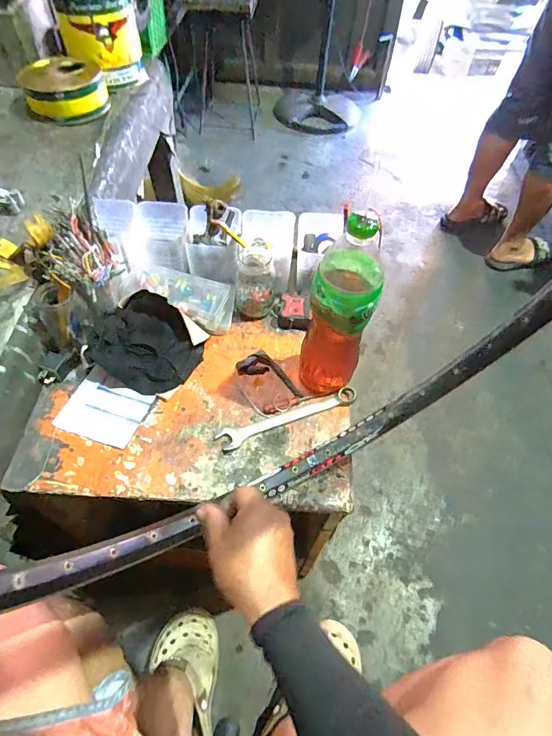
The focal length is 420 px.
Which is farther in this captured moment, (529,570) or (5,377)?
(529,570)

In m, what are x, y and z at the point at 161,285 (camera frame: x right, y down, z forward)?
(-0.181, -0.129, 0.666)

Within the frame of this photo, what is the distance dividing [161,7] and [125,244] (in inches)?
51.15

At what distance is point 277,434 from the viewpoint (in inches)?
22.80

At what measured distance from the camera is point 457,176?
1820 mm

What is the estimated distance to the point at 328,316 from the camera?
492mm

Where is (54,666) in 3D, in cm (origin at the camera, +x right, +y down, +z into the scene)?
(-20.9, 28.0, 39.8)

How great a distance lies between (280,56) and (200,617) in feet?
8.03

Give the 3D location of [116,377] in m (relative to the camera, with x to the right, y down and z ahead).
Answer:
(-0.232, 0.014, 0.613)

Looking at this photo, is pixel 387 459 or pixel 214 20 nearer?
pixel 387 459

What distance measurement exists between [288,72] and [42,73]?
169.1cm

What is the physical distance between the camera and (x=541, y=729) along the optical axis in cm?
43.4

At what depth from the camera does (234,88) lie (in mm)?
2005

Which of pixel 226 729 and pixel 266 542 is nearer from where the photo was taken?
pixel 266 542

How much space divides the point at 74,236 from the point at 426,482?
0.92 meters

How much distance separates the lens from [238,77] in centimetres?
198.5

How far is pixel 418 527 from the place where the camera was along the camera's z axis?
982mm

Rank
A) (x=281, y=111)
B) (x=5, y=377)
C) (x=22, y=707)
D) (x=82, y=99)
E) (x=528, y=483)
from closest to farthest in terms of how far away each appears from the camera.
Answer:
(x=22, y=707), (x=5, y=377), (x=82, y=99), (x=528, y=483), (x=281, y=111)

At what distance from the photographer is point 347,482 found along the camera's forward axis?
53.9 centimetres

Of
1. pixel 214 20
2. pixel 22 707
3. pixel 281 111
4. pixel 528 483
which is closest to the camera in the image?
pixel 22 707

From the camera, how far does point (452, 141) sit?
6.820ft

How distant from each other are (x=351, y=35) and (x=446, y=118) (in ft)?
2.33

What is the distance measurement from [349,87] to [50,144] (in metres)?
1.84
